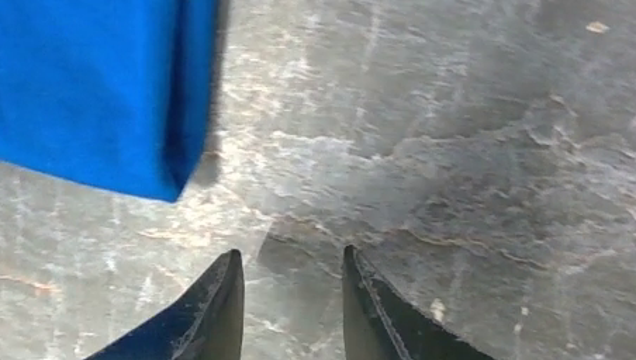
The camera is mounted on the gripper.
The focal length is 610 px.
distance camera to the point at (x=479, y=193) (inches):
6
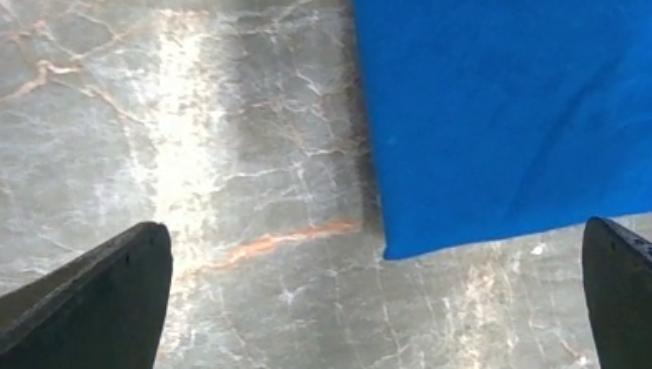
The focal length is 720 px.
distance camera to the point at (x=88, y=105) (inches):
11
